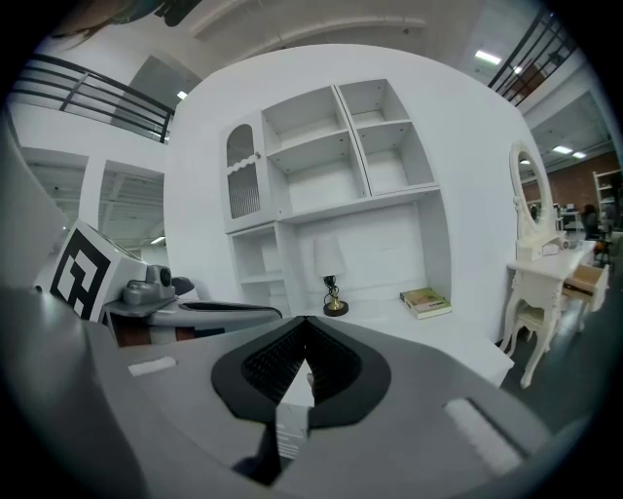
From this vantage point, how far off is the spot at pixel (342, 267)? Depth: 65.3 cm.
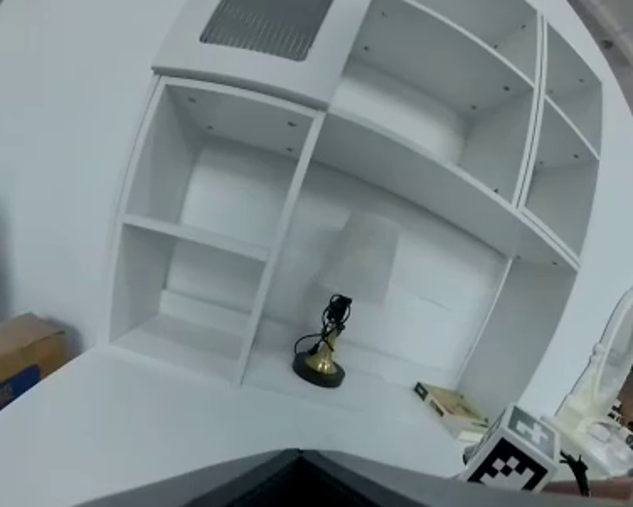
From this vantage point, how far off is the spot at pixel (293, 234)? Depth: 65.3 cm.
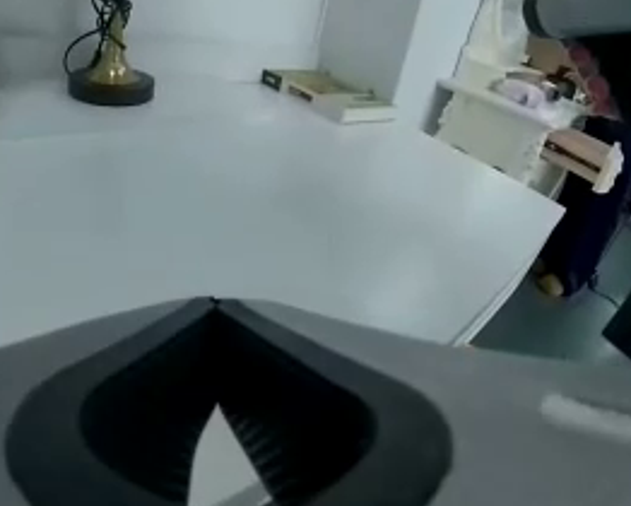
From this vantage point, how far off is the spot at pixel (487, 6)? Depth: 122.3 cm.
